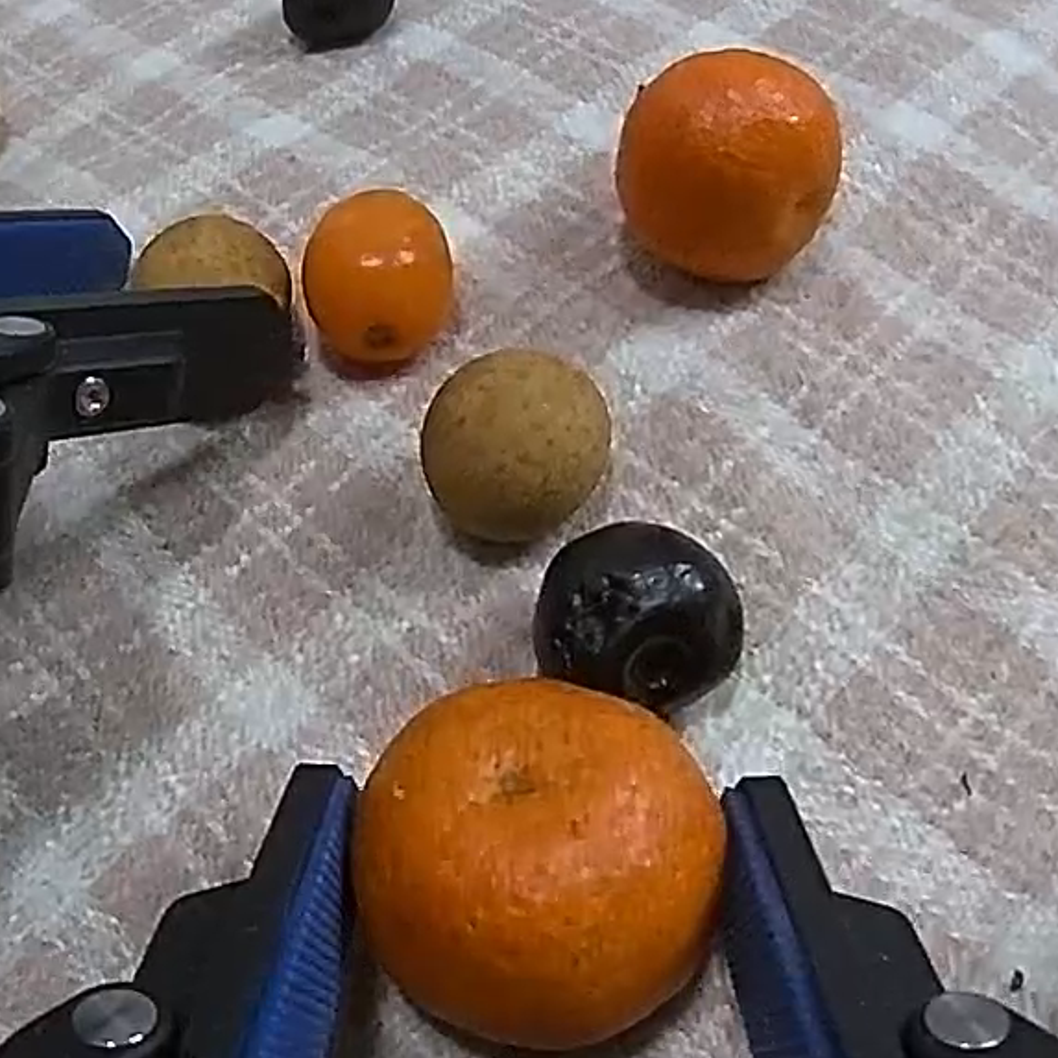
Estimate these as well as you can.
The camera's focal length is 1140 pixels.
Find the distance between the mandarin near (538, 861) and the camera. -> 10.1 cm
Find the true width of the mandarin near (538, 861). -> 3.6 cm
